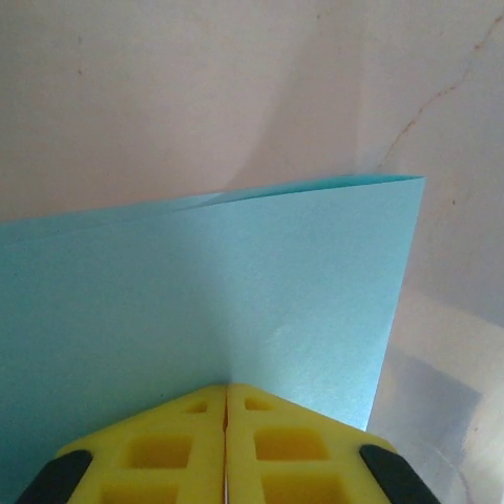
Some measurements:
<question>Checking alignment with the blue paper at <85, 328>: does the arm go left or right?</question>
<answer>left</answer>
